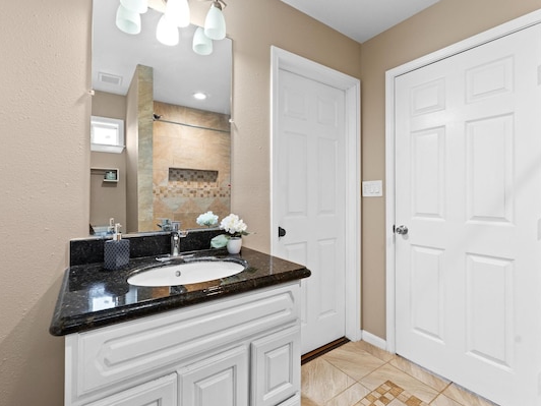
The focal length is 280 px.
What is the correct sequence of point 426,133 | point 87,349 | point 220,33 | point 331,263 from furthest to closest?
point 331,263, point 426,133, point 220,33, point 87,349

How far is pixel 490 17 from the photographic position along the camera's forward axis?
5.30ft

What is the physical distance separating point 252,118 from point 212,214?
65 cm

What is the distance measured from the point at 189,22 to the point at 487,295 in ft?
7.47

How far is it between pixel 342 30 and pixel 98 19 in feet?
5.56

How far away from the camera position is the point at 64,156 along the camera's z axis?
1161mm

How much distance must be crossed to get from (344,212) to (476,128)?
1.06m

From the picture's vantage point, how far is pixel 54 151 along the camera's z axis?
1.14m

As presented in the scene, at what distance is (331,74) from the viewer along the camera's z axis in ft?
6.93

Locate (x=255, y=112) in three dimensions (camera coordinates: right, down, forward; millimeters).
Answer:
(-94, -563, 1726)

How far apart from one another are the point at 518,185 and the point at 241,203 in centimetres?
152

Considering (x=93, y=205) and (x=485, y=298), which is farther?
(x=485, y=298)

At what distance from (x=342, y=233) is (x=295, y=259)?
1.77ft

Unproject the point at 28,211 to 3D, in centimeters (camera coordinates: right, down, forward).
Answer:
(-96, 3, 109)

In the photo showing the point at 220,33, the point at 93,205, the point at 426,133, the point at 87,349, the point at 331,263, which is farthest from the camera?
the point at 331,263

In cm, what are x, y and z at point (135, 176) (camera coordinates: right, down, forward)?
(-65, -13, 134)

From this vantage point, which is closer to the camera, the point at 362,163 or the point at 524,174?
the point at 524,174

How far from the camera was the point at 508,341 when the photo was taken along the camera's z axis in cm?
158

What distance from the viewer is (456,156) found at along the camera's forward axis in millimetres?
1778

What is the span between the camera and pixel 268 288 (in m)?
1.09

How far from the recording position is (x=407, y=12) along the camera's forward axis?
76.6 inches

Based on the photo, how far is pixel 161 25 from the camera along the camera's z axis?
137 centimetres

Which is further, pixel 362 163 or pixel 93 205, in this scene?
pixel 362 163
